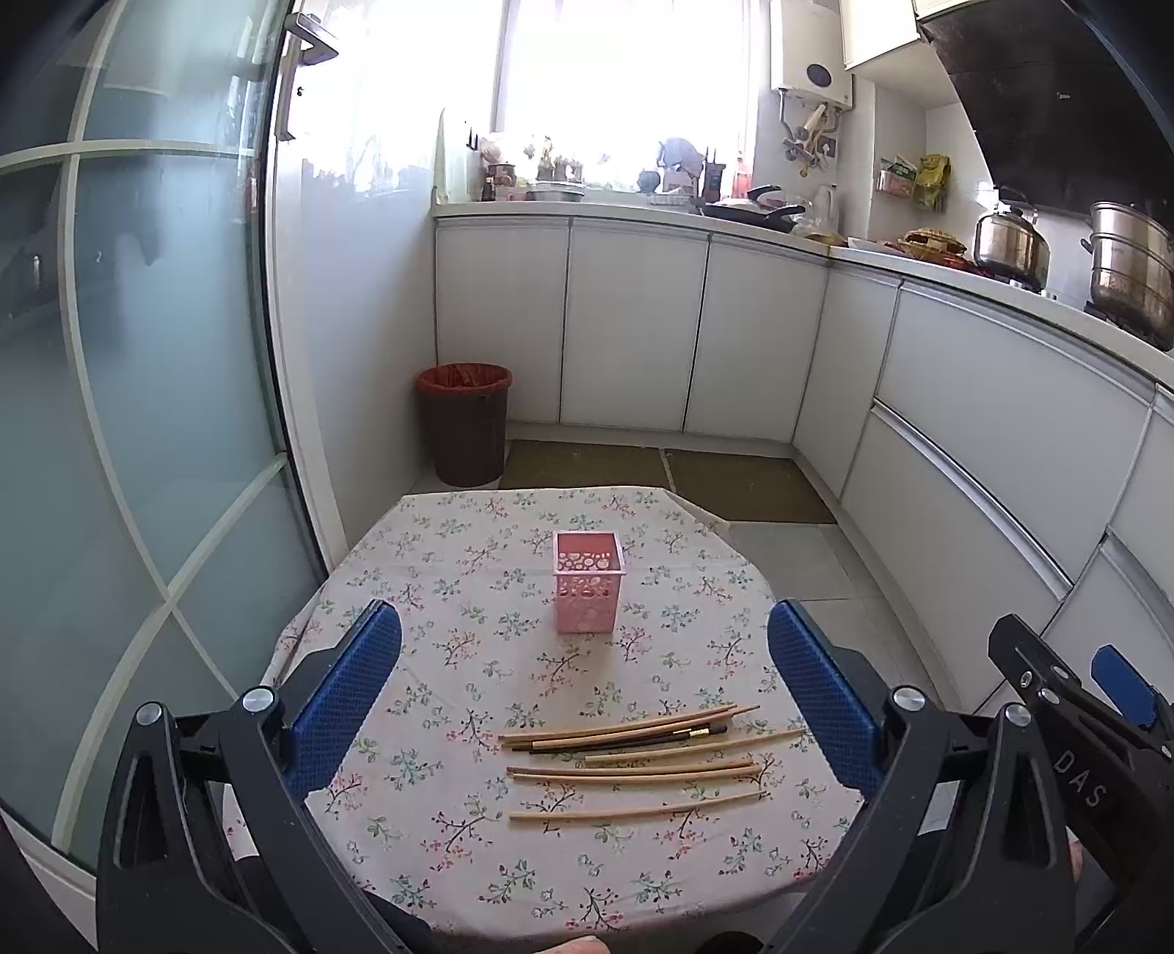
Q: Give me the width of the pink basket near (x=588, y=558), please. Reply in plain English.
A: The true width of the pink basket near (x=588, y=558) is 7.1 centimetres.
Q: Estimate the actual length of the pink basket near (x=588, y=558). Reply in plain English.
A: A ruler laid along the pink basket near (x=588, y=558) would read about 12.0 centimetres.
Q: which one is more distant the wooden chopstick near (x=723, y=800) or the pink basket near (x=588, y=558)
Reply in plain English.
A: For the wooden chopstick near (x=723, y=800) versus the pink basket near (x=588, y=558), the deeper object is the pink basket.
